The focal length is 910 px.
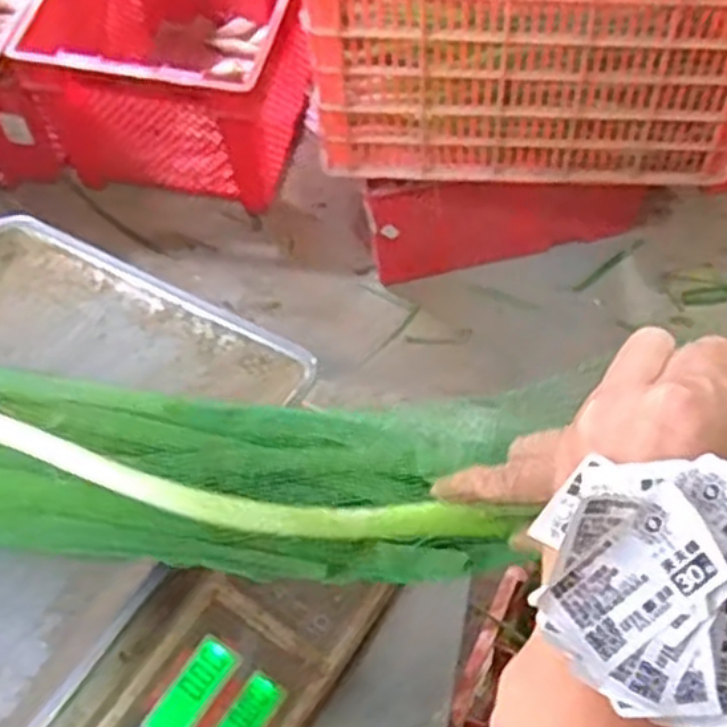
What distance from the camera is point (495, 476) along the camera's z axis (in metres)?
0.378

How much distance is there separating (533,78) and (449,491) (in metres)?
1.153

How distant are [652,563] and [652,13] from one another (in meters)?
1.242

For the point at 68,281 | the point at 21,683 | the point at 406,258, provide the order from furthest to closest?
the point at 406,258 → the point at 68,281 → the point at 21,683

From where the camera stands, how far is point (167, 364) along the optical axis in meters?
0.579

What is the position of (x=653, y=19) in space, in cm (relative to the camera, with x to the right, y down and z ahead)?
(41.2, -47.2, 131.3)

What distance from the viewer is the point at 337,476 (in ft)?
1.427

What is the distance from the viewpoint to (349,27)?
1351mm

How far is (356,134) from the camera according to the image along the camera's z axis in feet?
4.951

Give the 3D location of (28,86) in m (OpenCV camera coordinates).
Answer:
(-0.584, -0.477, 1.835)

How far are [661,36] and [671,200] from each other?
2.039 feet

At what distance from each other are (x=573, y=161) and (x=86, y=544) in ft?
4.072

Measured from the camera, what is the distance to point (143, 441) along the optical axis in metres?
0.446

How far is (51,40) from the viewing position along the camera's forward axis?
2142 mm

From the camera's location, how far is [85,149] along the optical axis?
79.18 inches

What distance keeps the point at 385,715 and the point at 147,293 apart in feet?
1.003

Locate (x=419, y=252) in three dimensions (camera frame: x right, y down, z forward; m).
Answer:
(0.120, -0.203, 1.815)

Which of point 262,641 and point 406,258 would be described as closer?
point 262,641

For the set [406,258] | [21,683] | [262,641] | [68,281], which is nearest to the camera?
[21,683]

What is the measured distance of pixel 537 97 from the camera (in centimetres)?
144.5

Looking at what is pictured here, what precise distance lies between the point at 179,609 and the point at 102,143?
64.60 inches

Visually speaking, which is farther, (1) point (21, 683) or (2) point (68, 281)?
(2) point (68, 281)

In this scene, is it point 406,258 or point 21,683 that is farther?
point 406,258
